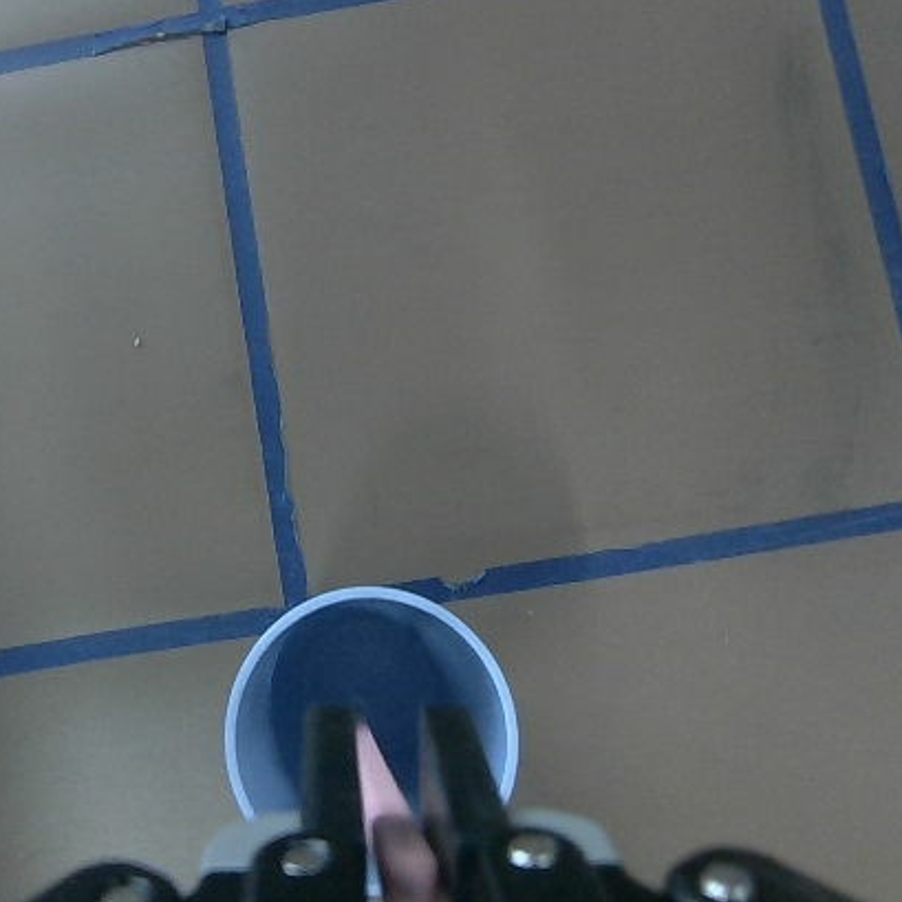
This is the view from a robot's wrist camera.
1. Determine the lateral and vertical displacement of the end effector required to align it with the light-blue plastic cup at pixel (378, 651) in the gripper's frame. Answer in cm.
Move the gripper 1.1cm right and 5.2cm down.
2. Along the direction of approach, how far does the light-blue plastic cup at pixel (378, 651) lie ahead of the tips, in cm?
Looks like 19.4cm.
